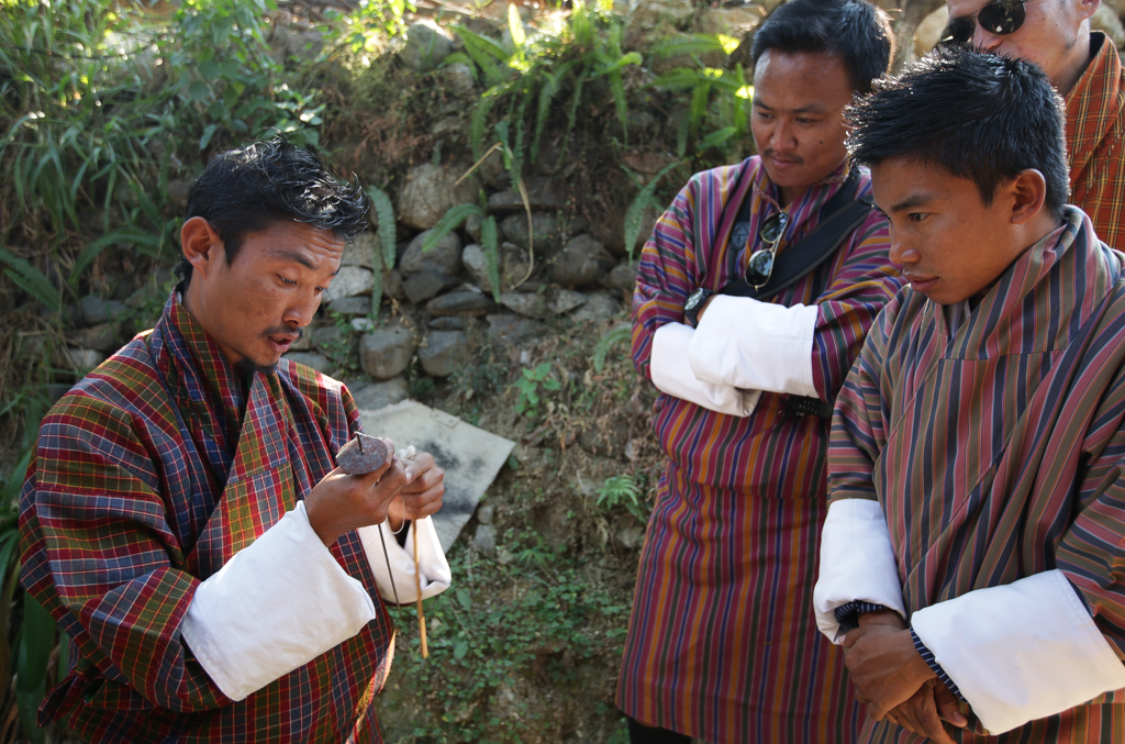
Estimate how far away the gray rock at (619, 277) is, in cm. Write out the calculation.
Edges: (599, 280), (635, 279)
Actual size ≈ 20.2 cm
Size in pixels = √((635 − 599)² + (280 − 279)²) = 36 px
Focal length ≈ 750 px
Distance = focal length × actual size / size in pixels = 750 × 20.2 / 36 = 420.8 cm
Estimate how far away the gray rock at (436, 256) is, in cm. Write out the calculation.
Edges: (402, 253), (461, 253)
Actual size ≈ 33.9 cm
Size in pixels = 461 − 402 = 59 px
Distance = focal length × actual size / size in pixels = 750 × 33.9 / 59 = 430.9 cm
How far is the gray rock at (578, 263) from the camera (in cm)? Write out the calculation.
Edges: (559, 283), (601, 243)
Actual size ≈ 32.6 cm
Size in pixels = √((601 − 559)² + (283 − 243)²) = 58 px
Distance = focal length × actual size / size in pixels = 750 × 32.6 / 58 = 421.6 cm
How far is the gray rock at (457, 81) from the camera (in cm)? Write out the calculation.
Edges: (459, 62), (459, 96)
Actual size ≈ 20.6 cm
Size in pixels = 96 − 62 = 34 px
Distance = focal length × actual size / size in pixels = 750 × 20.6 / 34 = 454.4 cm
